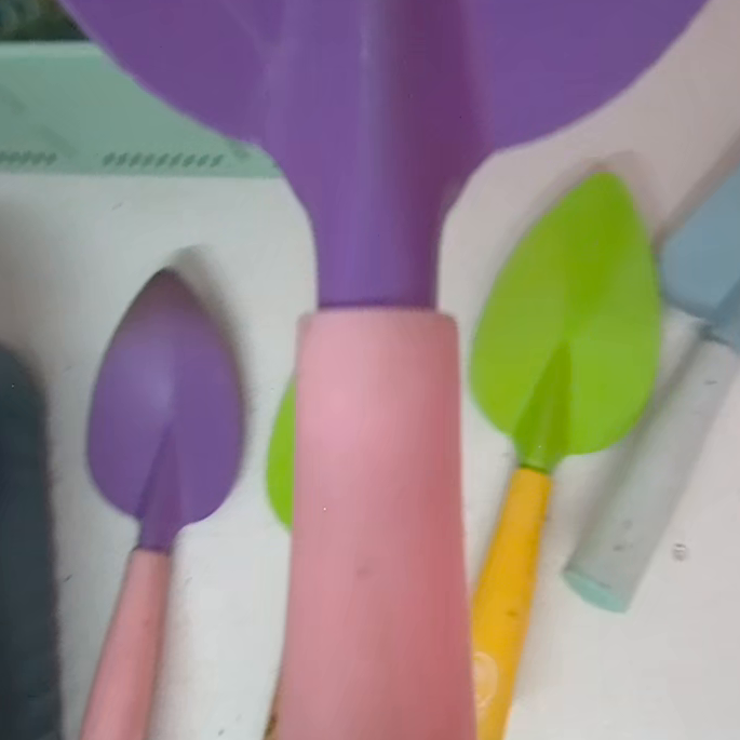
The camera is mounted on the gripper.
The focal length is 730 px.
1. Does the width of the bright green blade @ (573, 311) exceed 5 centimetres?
yes
